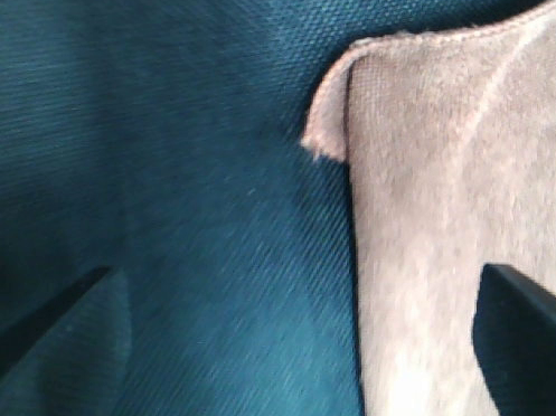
The z-distance from the camera to the spot at pixel (342,148) is 15 cm.
In this photo, of the spot at pixel (278,160) and the spot at pixel (37,364), the more distant one is the spot at pixel (278,160).
Along the viewing axis, the spot at pixel (235,351) lies beyond the spot at pixel (542,319) by 6 cm.
Along the camera's viewing axis, the spot at pixel (184,115) is 14 cm out.
The distance from the camera to the spot at pixel (135,300) is 14 cm.
